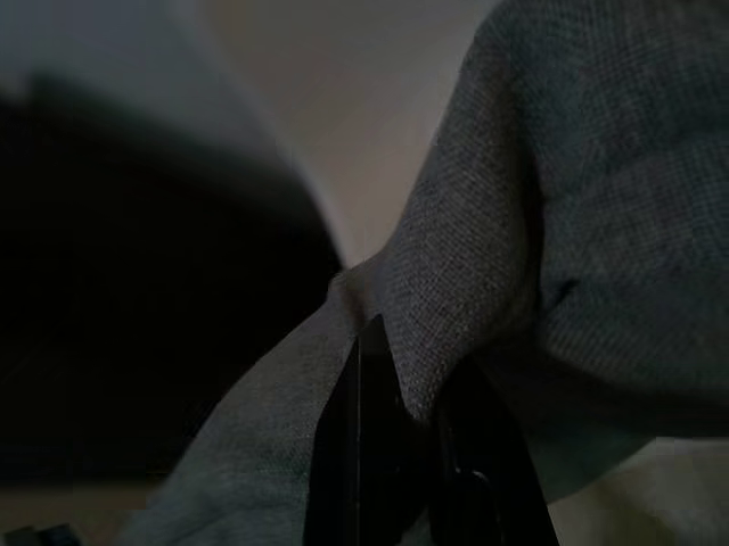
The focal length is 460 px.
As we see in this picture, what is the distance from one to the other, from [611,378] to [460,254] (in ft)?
0.115

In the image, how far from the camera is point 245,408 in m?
0.120

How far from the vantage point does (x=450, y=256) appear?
70 millimetres

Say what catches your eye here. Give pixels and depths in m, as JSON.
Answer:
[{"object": "grey cloth", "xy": [570, 228], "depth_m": 0.069}]

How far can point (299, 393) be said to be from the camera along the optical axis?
11.2 cm

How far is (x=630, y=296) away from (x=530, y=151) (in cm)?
2.6

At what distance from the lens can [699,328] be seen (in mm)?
66

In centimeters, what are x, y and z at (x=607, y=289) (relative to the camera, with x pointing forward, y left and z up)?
(6.8, -3.6, -0.3)

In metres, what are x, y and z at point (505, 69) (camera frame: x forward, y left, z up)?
(0.068, -0.021, 0.029)

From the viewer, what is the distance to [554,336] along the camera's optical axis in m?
0.077

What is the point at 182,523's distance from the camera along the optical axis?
0.122 metres

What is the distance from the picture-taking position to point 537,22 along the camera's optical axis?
0.065 meters

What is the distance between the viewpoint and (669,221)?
0.197 feet

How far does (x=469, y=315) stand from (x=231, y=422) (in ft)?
0.259

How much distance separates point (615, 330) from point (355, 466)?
0.045 meters
